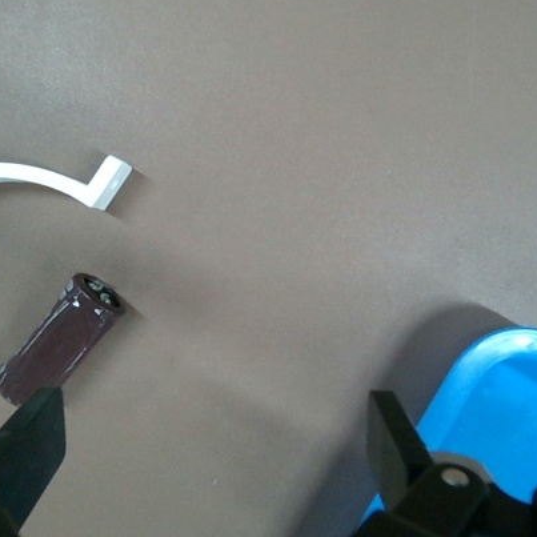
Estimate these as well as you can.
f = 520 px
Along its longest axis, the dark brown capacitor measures 7 centimeters.
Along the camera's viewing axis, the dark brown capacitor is 23 centimeters out.
